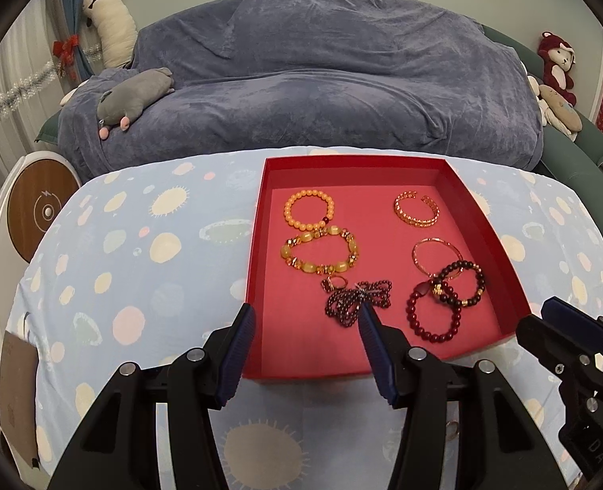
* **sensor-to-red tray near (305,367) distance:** 7.1 inches
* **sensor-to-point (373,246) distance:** 9.9 inches
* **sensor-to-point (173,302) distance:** 8.6 inches
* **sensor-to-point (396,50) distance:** 31.4 inches
